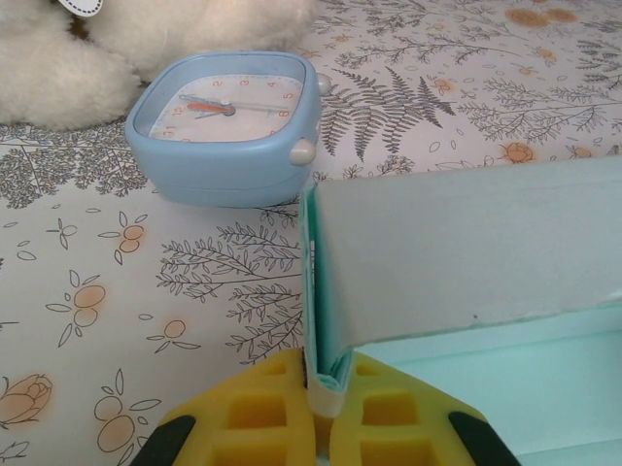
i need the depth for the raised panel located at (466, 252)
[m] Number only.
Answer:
0.064
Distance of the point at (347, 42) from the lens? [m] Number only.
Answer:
0.316
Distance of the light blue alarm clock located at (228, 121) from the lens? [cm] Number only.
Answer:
19.3
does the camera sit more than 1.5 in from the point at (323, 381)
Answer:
Yes
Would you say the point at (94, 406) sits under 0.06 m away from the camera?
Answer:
No
